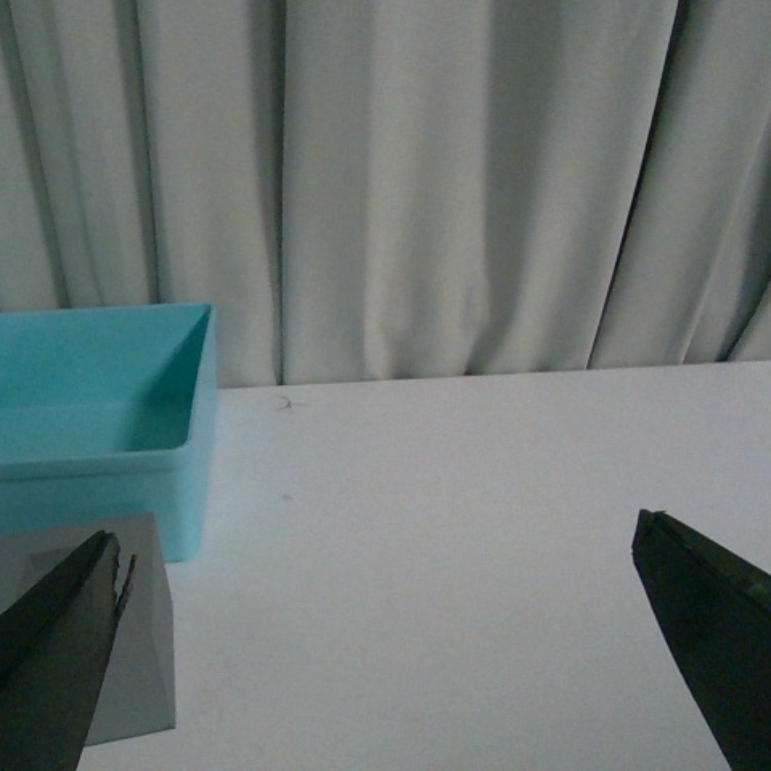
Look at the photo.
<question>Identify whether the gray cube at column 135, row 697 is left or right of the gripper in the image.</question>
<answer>left</answer>
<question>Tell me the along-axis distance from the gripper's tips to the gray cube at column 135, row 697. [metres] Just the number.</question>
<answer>0.130</answer>
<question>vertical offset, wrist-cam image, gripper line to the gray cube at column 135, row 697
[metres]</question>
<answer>0.231 down</answer>
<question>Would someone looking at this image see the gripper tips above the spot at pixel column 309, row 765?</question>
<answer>yes</answer>
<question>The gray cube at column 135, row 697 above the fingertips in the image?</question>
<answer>no</answer>
